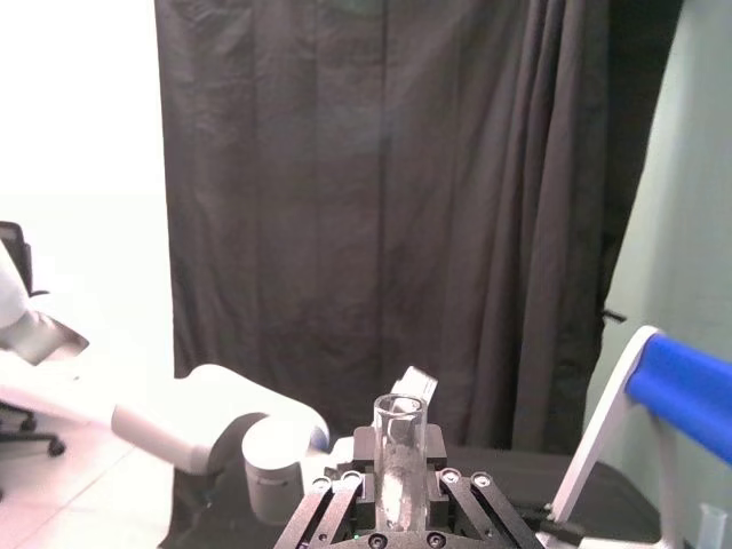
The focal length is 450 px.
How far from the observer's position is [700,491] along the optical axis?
0.88 metres

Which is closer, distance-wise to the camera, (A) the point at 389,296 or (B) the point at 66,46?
(A) the point at 389,296

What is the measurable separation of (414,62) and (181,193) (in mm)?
791

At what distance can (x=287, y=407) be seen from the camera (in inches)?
17.85

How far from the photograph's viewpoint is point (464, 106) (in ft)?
3.72

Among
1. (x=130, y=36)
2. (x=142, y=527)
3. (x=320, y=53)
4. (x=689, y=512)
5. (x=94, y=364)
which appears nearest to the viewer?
(x=94, y=364)

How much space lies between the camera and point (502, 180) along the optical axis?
1.04 meters

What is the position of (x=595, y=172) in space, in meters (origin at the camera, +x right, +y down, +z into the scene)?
(0.419, -0.205, 0.835)

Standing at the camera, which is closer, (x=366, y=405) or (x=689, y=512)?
(x=689, y=512)

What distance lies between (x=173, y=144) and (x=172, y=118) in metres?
0.08

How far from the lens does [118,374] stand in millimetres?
447

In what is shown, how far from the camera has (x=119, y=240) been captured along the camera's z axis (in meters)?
2.07

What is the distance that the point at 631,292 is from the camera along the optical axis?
3.940ft

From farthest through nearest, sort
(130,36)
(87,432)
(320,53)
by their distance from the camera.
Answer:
(87,432), (130,36), (320,53)

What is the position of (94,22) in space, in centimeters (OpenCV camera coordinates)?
(-119.1, -112.0, 192.5)

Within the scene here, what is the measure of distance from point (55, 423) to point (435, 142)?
85.48 inches

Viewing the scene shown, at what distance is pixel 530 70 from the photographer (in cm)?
97.1

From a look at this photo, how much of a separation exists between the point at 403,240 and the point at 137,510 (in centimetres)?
132.3

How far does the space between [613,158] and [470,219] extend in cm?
34.8

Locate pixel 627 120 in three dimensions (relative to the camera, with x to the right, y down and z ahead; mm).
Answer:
(589, -370, 1024)

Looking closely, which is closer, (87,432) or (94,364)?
(94,364)

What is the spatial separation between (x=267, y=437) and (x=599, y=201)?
746mm

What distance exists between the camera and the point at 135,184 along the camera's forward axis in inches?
78.91
